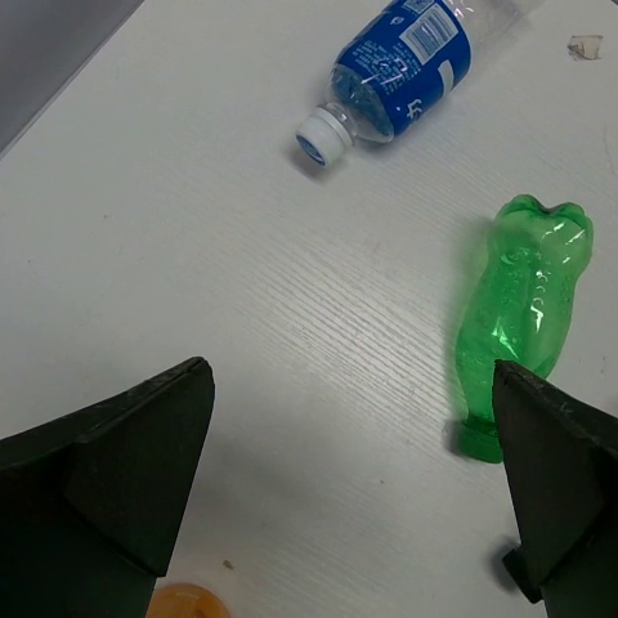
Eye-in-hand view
Query: Horizontally in the camera view, the space between the blue-labelled bottle located at (417,50) and the green bottle located at (540,247) lies on which side of the blue-labelled bottle located at (417,50), right or left?
Result: Right
Query: If someone looked at this image through the back of the sheet, on which side of the blue-labelled bottle located at (417,50) would they see the green bottle located at (540,247), right or left?
Result: Left
